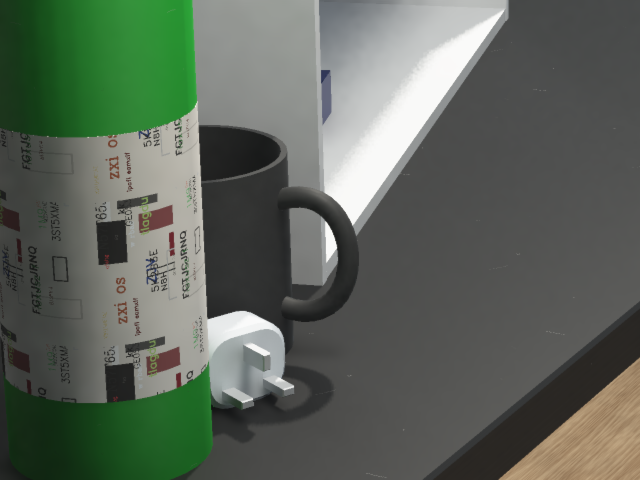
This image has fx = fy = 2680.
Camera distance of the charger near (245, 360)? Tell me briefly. Somewhere near 119 cm.
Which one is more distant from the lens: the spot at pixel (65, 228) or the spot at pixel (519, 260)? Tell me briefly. The spot at pixel (519, 260) is the farther one.
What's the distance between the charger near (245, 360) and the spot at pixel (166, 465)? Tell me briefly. I get 8 cm.
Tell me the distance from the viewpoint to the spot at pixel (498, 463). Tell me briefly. It's roughly 118 cm from the lens.
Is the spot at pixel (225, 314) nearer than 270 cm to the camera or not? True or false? true
